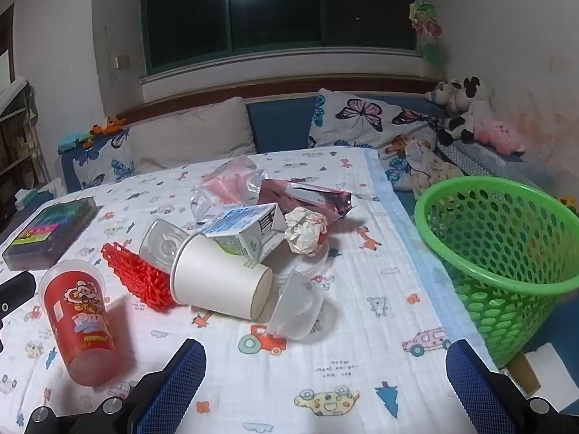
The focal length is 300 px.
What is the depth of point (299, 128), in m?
1.302
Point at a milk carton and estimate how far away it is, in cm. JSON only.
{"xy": [246, 231], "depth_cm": 28.4}
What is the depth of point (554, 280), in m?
0.374
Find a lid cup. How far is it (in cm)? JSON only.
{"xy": [297, 307], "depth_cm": 23.4}
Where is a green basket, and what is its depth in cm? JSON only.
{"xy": [507, 255], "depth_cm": 48.0}
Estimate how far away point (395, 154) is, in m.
1.200
